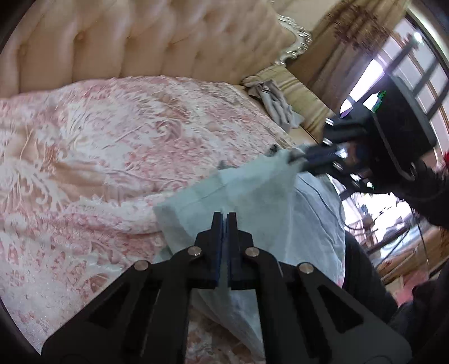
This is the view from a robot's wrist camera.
Q1. If I'm looking through this camera, how far away is the surface at (355, 130)?
A1. about 0.155 m

Q2. If I'm looking through this camera, how far away is the pink cover located at (98, 140)?
A2. about 0.156 m

Q3. If I'm looking through this camera, how far away is the surface at (190, 100)?
A3. about 0.303 m

Q4. If I'm looking through this camera, how far away is the surface at (351, 117)?
A4. about 0.156 m

Q5. If I'm looking through this camera, how far away is the surface at (89, 176)?
A5. about 0.129 m

